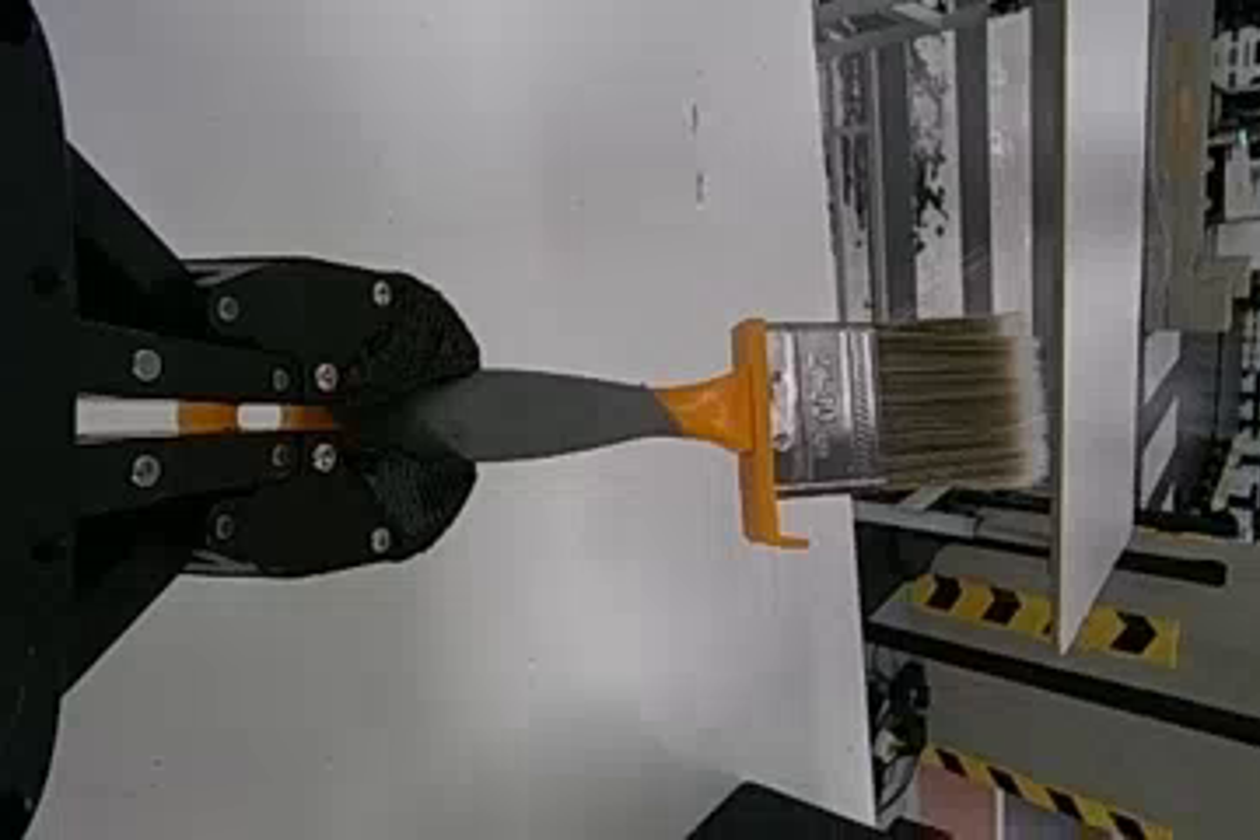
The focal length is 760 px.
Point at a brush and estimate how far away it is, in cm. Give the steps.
Location: (852, 407)
Endpoints: (401, 444), (1045, 426)
Size in the image = √((1045 - 401)² + (444 - 426)²) = 644 px
Real size ≈ 17.8 cm
Distance from the camera = focal length × real size / size in the image = 760 × 17.8 / 644 = 21.0 cm
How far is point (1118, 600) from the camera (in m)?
2.327
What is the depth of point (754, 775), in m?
0.505
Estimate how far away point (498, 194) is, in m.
0.320
